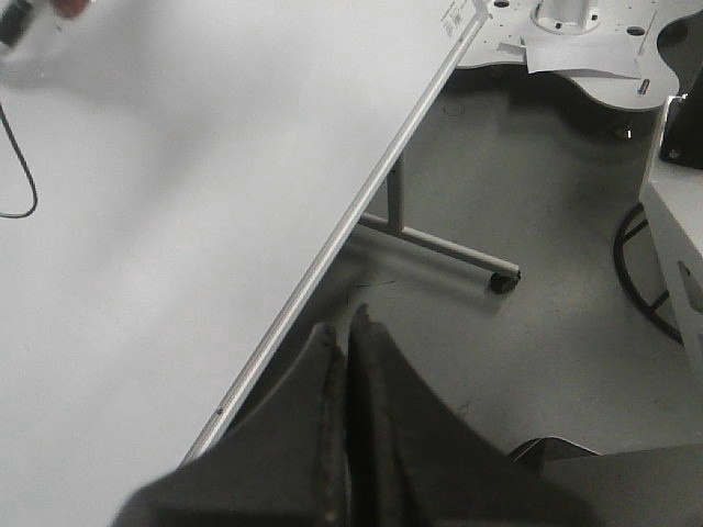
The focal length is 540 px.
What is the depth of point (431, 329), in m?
1.307
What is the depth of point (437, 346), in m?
1.280
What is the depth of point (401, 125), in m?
0.597
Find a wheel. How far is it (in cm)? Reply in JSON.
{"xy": [501, 284], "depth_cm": 133.8}
